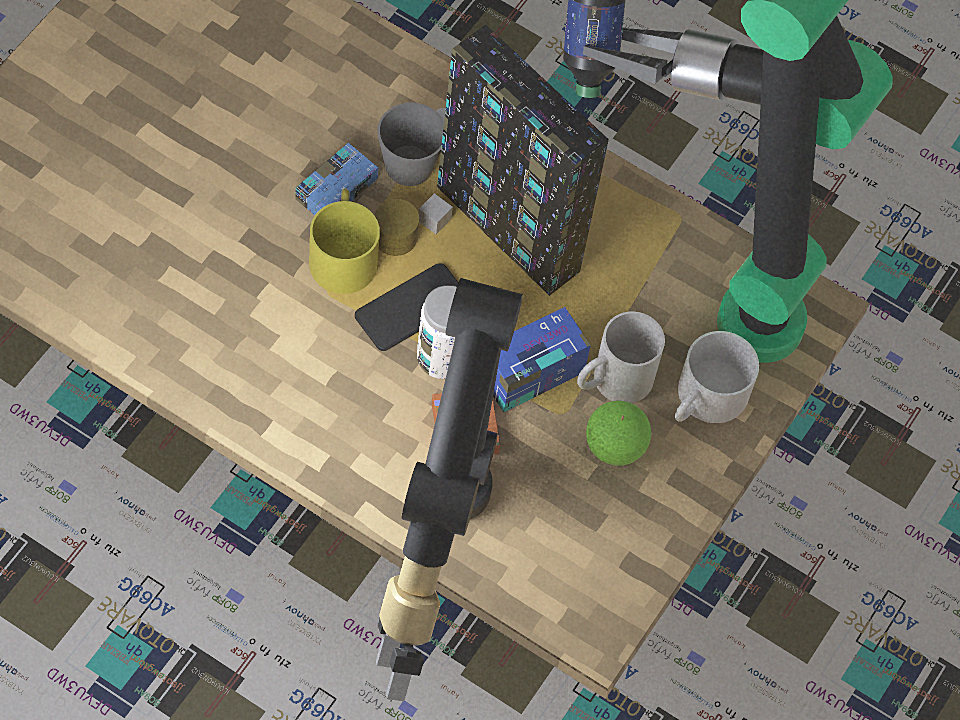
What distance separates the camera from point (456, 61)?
3131 millimetres

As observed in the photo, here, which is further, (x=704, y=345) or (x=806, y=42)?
(x=704, y=345)

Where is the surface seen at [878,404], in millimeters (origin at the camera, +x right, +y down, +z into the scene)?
(643, 72, 4143)

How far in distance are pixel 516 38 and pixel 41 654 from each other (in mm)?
1359

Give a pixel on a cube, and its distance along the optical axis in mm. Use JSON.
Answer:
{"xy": [435, 213], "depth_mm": 3347}

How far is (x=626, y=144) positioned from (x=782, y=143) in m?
1.404

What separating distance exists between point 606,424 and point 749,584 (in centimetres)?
88.5

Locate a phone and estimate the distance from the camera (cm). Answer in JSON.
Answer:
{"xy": [401, 308], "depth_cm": 330.4}

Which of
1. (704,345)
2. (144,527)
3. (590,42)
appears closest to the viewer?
(590,42)

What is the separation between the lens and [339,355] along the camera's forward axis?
327.5cm

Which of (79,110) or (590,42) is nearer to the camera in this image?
(590,42)

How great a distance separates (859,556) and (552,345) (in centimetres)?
99.8

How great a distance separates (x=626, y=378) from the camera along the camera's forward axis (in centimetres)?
321.1

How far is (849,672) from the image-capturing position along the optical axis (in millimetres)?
3923

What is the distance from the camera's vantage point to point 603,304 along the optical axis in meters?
3.338

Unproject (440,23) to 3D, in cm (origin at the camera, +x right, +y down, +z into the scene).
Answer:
(-6.8, -58.1, 442.8)

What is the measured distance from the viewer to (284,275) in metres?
3.324

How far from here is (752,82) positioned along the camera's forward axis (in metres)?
2.977

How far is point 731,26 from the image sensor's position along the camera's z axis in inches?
175.98
